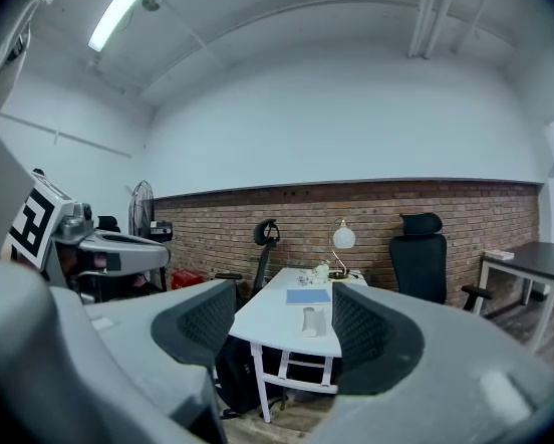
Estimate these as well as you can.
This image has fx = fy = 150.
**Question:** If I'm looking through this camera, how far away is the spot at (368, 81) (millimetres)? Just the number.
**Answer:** 855

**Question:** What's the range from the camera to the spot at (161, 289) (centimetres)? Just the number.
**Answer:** 192

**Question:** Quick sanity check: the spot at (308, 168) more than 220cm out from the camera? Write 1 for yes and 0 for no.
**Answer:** 0

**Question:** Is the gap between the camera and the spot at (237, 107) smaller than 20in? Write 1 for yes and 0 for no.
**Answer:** 0

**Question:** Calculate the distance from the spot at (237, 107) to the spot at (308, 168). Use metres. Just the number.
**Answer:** 1.00

